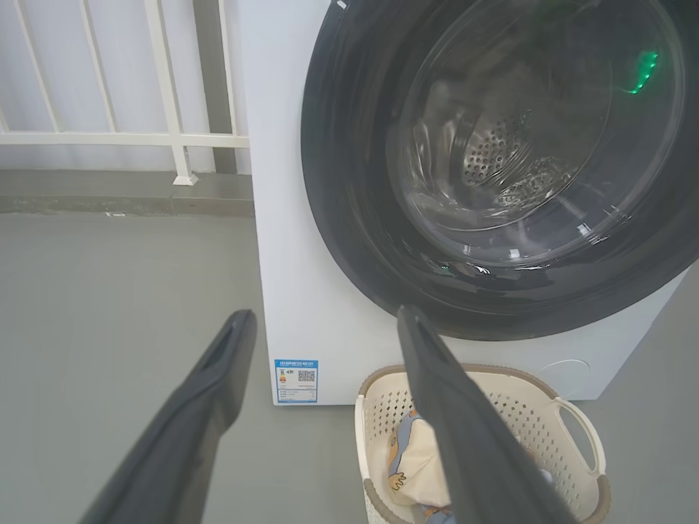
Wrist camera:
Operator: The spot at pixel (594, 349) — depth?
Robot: Approx. 58.1 cm
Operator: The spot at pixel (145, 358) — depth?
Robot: Approx. 64.8 cm
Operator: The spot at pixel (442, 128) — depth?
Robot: Approx. 40.2 cm
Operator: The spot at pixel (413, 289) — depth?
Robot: Approx. 42.3 cm
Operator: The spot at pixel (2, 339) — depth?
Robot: Approx. 64.9 cm
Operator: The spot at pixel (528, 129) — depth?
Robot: Approx. 41.7 cm
